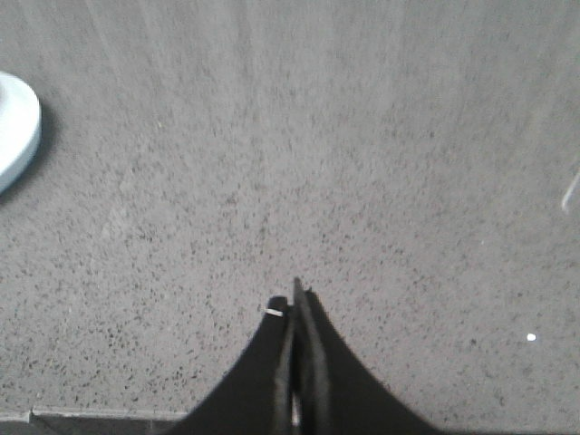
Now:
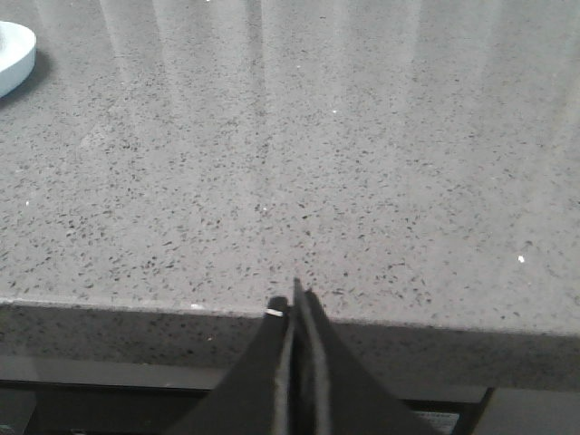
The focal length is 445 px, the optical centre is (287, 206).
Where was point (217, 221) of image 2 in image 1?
[227, 325]
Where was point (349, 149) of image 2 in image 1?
[333, 234]
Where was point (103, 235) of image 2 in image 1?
[138, 344]
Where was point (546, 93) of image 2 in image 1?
[510, 152]
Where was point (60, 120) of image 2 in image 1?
[78, 203]
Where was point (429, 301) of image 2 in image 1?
hidden
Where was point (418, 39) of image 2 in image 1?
[400, 70]
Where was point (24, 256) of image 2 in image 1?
[79, 370]
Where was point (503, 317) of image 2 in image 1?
[445, 418]
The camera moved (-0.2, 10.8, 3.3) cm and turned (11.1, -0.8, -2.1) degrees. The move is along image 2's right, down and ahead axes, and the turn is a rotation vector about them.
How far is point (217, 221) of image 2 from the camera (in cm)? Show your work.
Same point in image 1: (227, 325)
Lens distortion: small
Without the rotation = (227, 325) rotated by (-11.1, 0.8, 2.1) degrees = (223, 421)
Parallax in y = 421 - 221 = 200 px
Pixels from centre = 421 - 206 = 215 px
Depth = (focal length * move down - pixels from centre * move ahead) / parallax = (445 * 10.8 - 215 * 3.3) / 200 = (4806 - 709.5) / 200 = 4096.5 / 200 = 20.5 cm
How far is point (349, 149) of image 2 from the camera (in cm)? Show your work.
Same point in image 1: (333, 234)
Lens distortion: small
Without the rotation = (333, 234) rotated by (-11.1, 0.8, 2.1) degrees = (338, 325)
Parallax in y = 325 - 149 = 176 px
Pixels from centre = 325 - 206 = 119 px
Depth = (focal length * move down - pixels from centre * move ahead) / parallax = (445 * 10.8 - 119 * 3.3) / 176 = (4806 - 392.7) / 176 = 4413.3 / 176 = 25.1 cm
